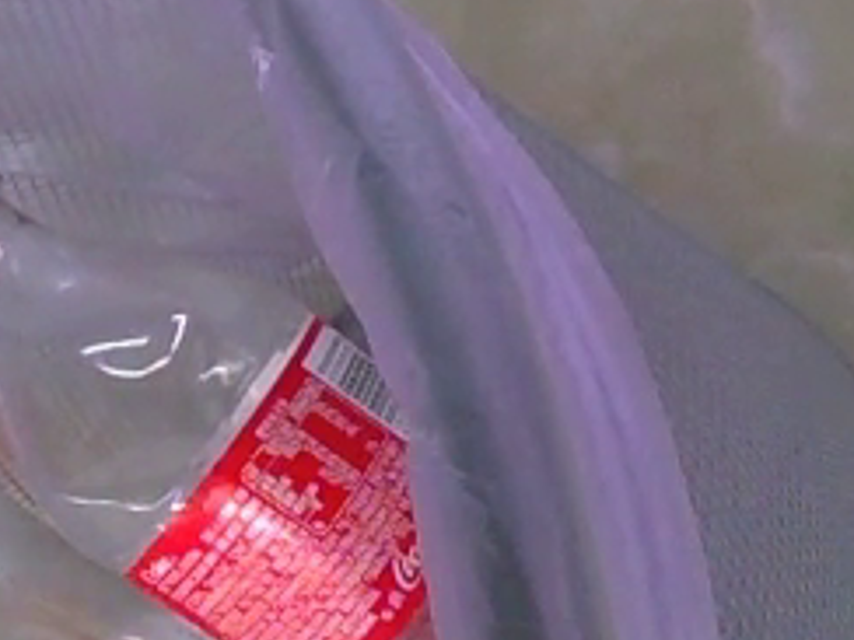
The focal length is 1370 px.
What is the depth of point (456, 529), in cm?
8.5
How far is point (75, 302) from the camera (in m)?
0.267
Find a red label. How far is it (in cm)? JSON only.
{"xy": [292, 554], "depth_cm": 24.6}
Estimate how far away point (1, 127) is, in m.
0.251
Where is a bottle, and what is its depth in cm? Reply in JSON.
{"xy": [204, 438], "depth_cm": 26.4}
